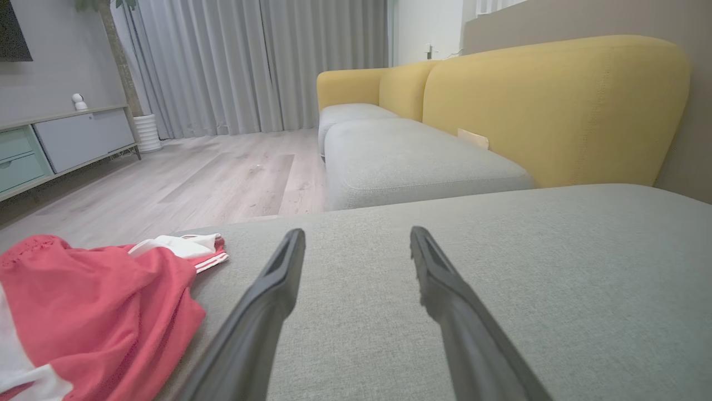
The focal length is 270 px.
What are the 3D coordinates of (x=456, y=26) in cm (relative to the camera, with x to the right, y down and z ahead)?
(67.3, -123.6, 176.9)

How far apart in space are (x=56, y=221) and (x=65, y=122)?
2.752 ft

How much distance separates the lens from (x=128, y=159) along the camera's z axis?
2.69 metres

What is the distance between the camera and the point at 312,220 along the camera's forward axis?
46.5 cm

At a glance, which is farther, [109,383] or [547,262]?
[547,262]

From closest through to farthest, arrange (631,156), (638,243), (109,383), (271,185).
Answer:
(109,383), (638,243), (631,156), (271,185)

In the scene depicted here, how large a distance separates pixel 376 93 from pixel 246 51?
1837mm

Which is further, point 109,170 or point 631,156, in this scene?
point 109,170

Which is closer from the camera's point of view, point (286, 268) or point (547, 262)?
point (286, 268)

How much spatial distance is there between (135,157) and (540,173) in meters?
3.44

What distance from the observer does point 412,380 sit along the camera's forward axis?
8.26 inches

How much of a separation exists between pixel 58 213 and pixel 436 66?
2.37 metres

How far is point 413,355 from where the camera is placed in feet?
0.75

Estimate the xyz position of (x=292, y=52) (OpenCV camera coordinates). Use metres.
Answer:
(-0.806, -2.031, 3.405)

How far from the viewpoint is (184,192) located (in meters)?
1.71

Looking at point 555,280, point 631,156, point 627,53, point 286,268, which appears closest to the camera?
point 286,268

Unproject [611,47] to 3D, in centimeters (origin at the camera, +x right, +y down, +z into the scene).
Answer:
(60.1, -38.7, 60.1)

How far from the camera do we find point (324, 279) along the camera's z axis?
0.31 metres

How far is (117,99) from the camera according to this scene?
9.115 ft

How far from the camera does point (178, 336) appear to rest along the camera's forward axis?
0.22m

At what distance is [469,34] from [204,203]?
1.90m

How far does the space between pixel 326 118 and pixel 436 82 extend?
85.9 centimetres

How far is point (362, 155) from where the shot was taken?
0.89 meters
